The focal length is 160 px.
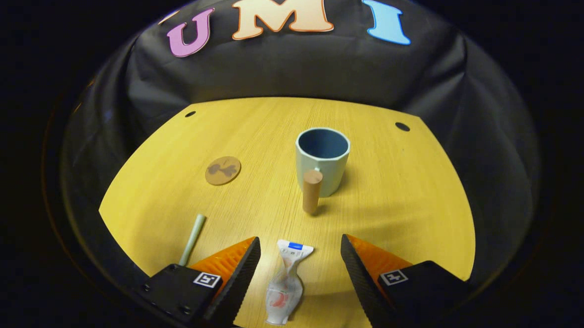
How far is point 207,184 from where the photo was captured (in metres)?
0.30

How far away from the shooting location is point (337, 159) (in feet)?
0.64

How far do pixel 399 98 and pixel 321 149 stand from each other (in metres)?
0.50

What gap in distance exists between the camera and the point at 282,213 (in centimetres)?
24.6

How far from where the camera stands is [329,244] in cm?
20.0

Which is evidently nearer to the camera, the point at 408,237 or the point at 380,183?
the point at 408,237

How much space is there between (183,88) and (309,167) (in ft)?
2.43

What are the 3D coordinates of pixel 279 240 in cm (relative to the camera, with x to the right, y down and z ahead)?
(-2.0, 12.5, 20.6)

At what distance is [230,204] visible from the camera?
0.861 feet

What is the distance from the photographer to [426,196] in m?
0.23

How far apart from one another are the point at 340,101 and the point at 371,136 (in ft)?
0.86

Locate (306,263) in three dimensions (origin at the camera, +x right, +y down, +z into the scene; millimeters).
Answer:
(18, 156, 181)

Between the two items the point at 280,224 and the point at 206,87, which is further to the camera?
the point at 206,87

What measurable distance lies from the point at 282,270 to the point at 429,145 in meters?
0.52

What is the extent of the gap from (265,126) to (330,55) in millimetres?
368

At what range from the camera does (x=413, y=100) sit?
18.09 inches

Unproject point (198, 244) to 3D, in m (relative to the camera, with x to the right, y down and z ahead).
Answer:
(-0.162, 0.151, 0.202)

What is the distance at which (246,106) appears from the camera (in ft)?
1.86

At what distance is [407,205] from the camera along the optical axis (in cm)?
22.9

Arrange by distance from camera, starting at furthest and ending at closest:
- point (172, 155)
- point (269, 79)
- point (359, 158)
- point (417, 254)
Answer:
point (269, 79) → point (172, 155) → point (359, 158) → point (417, 254)

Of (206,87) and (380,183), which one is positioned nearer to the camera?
(380,183)

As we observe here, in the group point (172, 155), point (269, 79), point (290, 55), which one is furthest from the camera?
point (269, 79)

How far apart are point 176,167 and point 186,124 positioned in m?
0.28
